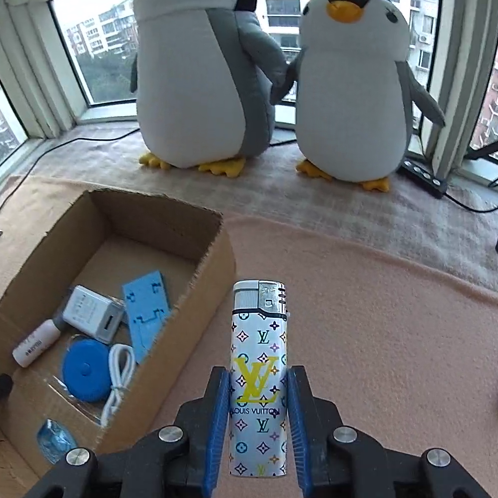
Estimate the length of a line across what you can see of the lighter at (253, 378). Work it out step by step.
Real span ≈ 2.0 cm
Opposite edges: (230, 378), (285, 379)
Span in pixels = sqrt((285 - 230)^2 + (379 - 378)^2) = 55 px
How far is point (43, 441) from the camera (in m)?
0.181
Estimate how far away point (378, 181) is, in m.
0.304
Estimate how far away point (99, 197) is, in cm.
26.5
